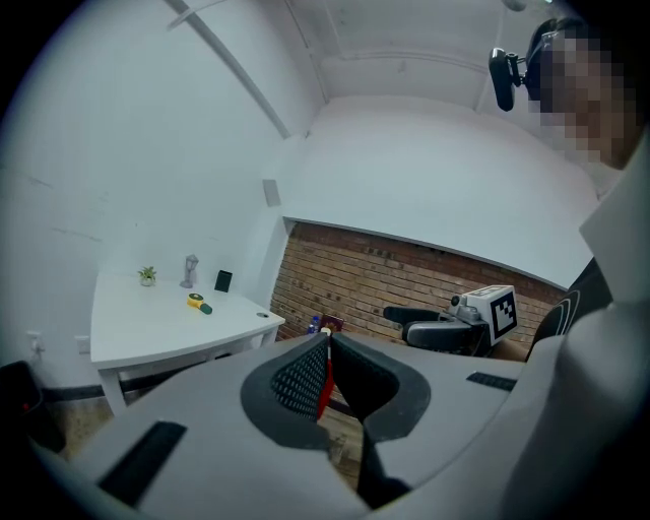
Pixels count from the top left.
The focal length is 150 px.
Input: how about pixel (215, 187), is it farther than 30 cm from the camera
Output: yep
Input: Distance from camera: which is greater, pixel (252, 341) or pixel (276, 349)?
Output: pixel (252, 341)
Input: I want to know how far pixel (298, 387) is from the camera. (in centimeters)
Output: around 6.5 cm
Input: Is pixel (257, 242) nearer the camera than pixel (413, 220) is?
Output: nope
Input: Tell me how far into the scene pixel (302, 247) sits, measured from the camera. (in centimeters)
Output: around 129.6 cm
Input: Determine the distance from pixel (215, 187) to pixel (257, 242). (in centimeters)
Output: around 52.9 cm
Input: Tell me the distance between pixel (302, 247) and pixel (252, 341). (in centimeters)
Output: around 85.6 cm
